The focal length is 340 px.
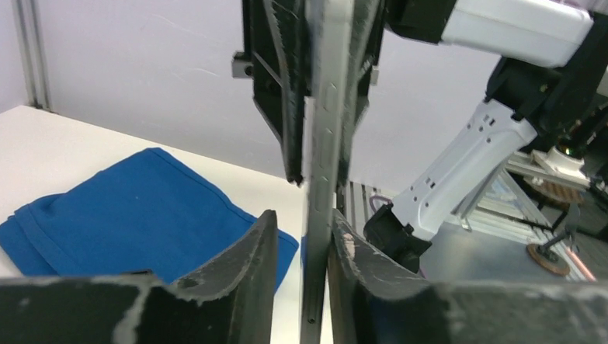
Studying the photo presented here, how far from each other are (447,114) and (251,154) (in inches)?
17.52

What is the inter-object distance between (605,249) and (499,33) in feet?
9.728

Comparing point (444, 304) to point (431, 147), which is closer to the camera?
point (444, 304)

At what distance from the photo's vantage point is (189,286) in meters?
0.069

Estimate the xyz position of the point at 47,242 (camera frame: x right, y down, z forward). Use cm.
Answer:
(-31.8, 8.8, 41.3)

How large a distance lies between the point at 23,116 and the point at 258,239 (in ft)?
2.648

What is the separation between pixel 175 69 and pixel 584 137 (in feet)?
4.334

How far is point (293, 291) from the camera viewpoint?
1.652ft

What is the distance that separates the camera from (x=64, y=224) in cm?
43.7

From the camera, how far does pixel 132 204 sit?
19.75 inches

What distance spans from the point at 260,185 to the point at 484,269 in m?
0.486

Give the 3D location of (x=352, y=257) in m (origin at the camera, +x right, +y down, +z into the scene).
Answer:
(0.013, 0.023, 0.090)

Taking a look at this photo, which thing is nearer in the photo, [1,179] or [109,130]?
[1,179]

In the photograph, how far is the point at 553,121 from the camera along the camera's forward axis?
36.9 cm

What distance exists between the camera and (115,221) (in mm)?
469

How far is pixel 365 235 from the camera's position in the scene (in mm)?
504

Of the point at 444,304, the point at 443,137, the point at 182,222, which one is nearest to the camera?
the point at 444,304

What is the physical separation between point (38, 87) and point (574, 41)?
0.951m

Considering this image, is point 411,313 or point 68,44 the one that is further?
point 68,44

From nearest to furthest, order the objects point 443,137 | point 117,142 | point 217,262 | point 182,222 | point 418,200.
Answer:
point 217,262 < point 418,200 < point 182,222 < point 117,142 < point 443,137

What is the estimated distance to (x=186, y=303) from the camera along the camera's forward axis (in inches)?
1.64

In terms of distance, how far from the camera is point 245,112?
0.743 m

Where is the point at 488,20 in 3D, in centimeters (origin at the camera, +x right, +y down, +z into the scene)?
(15.8, -12.9, 28.4)
